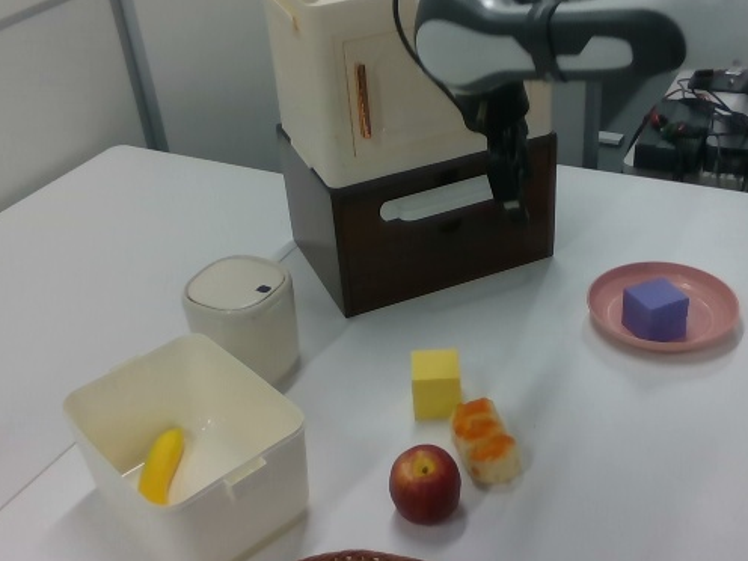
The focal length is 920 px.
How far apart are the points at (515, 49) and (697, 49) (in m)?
0.149
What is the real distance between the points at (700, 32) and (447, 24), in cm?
21.6
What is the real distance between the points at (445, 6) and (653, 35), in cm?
18.9
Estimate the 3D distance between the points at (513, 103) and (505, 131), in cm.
3.5
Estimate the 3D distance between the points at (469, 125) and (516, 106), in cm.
5.6
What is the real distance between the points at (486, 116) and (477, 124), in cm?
1.6
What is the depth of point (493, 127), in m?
0.999
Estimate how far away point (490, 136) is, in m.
1.007
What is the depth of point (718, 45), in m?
0.700
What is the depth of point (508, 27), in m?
0.772
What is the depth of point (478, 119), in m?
0.999
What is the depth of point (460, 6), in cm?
79.6
